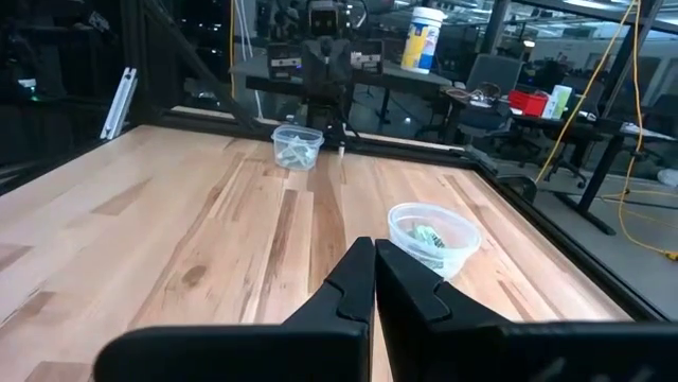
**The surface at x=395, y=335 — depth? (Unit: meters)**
0.078 meters

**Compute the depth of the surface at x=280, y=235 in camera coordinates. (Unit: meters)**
0.424 meters

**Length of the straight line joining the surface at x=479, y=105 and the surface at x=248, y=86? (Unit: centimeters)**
177.7 centimeters

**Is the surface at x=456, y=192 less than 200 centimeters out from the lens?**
Yes

